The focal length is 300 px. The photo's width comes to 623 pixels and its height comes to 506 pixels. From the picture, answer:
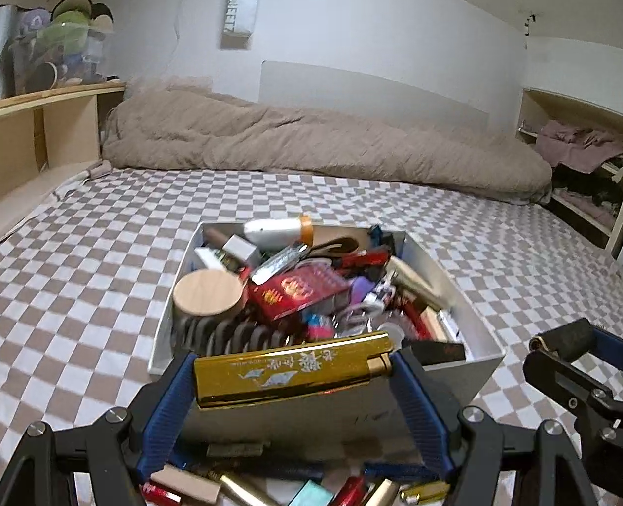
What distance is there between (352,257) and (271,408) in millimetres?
198

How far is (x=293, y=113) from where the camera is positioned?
1049 mm

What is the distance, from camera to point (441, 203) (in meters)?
0.951

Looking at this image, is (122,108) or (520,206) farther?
(520,206)

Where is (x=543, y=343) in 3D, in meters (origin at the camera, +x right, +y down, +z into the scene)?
(0.119, 0.042, 0.115)

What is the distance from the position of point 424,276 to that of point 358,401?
8.90 inches

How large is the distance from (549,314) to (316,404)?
56.0 cm

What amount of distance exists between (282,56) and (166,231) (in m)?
0.931

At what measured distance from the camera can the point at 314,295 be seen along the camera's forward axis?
27.3 cm

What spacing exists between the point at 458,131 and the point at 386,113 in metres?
0.331

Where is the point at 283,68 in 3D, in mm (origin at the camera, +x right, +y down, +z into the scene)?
(-101, -765, 1086)

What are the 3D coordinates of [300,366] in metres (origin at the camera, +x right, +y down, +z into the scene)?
(-0.004, 0.041, 0.104)

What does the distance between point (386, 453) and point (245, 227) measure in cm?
30.3

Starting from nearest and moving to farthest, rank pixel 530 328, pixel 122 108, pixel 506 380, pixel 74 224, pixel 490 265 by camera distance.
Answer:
pixel 506 380 → pixel 530 328 → pixel 74 224 → pixel 490 265 → pixel 122 108

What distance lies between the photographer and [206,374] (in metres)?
0.099

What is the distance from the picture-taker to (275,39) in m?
1.016

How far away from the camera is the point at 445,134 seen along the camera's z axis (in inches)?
44.03

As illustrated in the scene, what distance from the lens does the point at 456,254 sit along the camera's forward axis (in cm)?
64.6

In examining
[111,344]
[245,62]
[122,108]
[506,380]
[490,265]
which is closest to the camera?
[111,344]

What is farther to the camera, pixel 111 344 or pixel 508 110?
pixel 508 110

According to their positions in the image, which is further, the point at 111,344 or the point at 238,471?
the point at 111,344

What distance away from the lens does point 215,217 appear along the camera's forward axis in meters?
0.644

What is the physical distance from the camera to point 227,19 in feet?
2.824
